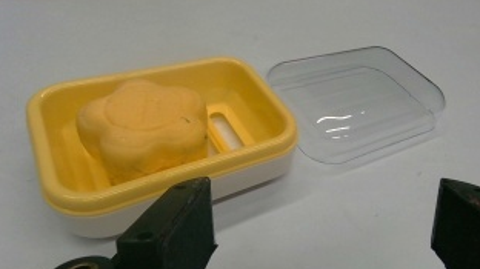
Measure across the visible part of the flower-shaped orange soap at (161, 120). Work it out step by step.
True span ≈ 6.2 cm
Edges: (83, 144), (205, 107)
Span in pixels = √((205 − 83)² + (144 − 107)²) = 127 px
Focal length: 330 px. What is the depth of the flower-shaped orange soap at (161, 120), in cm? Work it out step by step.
Depth = focal length × true span ÷ span in pixels = 330 × 6.2 ÷ 127 = 16.1 cm
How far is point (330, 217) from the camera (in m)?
0.20
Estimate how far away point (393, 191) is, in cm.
21.8
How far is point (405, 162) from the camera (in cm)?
23.8
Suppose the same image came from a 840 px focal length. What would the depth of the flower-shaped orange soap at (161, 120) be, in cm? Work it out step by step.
Depth = focal length × true span ÷ span in pixels = 840 × 6.2 ÷ 127 = 41.0 cm
